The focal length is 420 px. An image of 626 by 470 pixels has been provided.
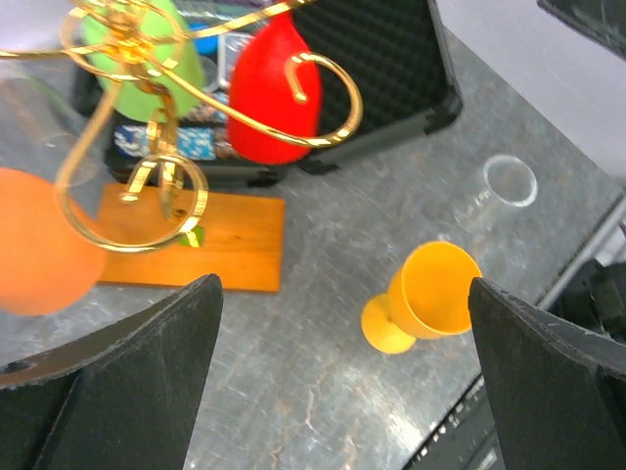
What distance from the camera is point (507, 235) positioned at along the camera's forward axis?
59.1 centimetres

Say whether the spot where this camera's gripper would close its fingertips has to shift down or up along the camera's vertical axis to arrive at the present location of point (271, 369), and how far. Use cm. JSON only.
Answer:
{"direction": "down", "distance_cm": 13.2}

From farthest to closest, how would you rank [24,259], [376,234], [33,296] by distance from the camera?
[376,234]
[33,296]
[24,259]

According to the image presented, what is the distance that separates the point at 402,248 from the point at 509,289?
15.9 cm

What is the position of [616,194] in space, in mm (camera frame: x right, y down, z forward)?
(503, -68, 651)

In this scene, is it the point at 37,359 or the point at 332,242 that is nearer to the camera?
the point at 37,359

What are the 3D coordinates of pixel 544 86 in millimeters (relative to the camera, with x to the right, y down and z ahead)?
(405, -260, 702)

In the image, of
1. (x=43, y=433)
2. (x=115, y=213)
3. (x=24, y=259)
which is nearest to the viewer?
(x=43, y=433)

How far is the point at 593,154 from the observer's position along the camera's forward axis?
0.704 metres

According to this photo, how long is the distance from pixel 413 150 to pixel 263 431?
0.428m

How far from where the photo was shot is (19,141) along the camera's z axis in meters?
0.502

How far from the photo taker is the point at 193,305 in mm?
125

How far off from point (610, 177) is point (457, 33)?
1.252 feet

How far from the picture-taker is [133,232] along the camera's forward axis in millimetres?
501

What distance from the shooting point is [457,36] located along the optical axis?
77.8 cm

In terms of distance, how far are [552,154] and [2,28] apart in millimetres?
808

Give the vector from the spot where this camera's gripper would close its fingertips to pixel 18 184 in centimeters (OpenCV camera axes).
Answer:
(-17.4, -4.7, 9.9)

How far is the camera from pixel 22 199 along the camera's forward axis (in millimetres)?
246

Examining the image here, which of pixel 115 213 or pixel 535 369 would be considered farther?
pixel 115 213

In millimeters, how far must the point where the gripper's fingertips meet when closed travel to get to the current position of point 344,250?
400

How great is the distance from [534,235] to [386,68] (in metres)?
0.327

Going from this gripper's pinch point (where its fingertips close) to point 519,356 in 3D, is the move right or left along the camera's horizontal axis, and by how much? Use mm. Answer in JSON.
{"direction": "right", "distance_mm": 39}

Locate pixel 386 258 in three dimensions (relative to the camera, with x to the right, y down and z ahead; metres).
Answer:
(0.099, 0.031, 0.551)

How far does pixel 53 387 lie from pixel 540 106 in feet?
2.757

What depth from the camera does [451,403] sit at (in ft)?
1.609

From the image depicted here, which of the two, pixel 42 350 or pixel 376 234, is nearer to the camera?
pixel 42 350

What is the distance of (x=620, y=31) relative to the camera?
0.132 metres
